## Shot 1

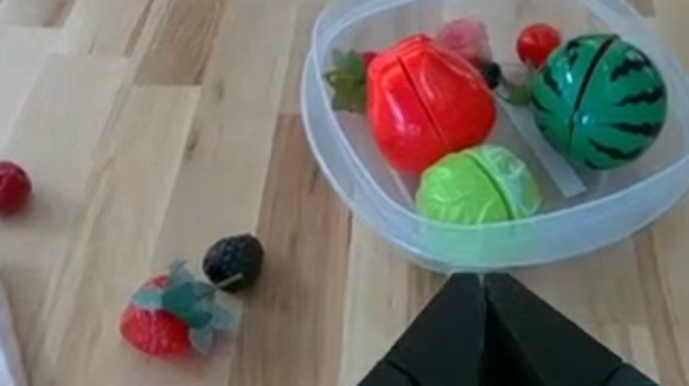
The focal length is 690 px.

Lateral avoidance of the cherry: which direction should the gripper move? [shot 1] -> right
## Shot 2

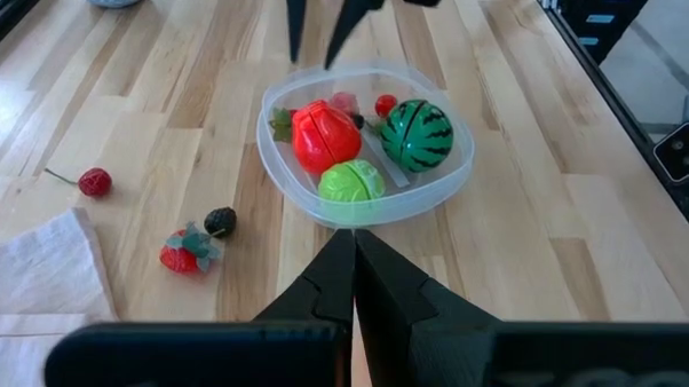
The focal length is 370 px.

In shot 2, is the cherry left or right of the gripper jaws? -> left
